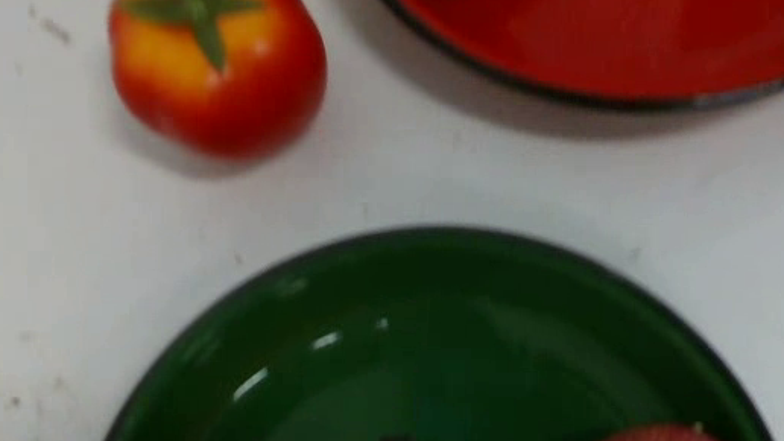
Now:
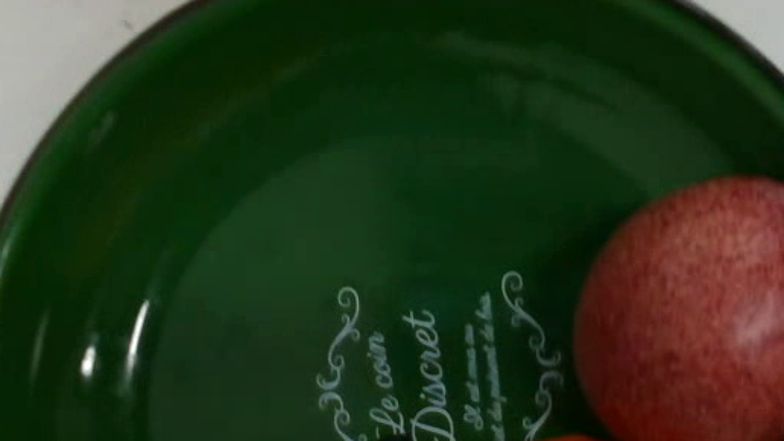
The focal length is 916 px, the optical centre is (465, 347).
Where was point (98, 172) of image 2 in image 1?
[209, 372]
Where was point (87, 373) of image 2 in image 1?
out of view
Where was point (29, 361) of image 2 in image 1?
out of view
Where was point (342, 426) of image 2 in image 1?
out of view
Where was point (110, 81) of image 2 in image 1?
[230, 309]
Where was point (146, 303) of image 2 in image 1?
out of view
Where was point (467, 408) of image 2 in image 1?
out of view
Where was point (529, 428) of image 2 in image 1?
out of view
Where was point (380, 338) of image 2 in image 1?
out of view
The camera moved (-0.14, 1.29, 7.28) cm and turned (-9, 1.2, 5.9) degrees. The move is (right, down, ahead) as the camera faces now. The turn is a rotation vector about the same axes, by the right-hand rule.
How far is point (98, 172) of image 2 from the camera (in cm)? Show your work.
In image 1: (209, 372)
Lens distortion: small
With the camera's turn undone = (209, 372) rotated by (9, -1.2, -5.9) degrees = (183, 255)
Parallax in x = 183 - 98 = 85 px
Pixels from centre = 183 - 465 = -282 px
Depth = (focal length × move right - pixels from centre × move ahead) / parallax = (916 × (-0.14) - (-282) × 7.28) / 85 = (-128.24 - (-2052.96)) / 85 = 1924.72 / 85 = 22.6 cm
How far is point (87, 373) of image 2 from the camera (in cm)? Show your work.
In image 1: out of view, so can't triangulate
Depth by eye ≈ 24.2 cm
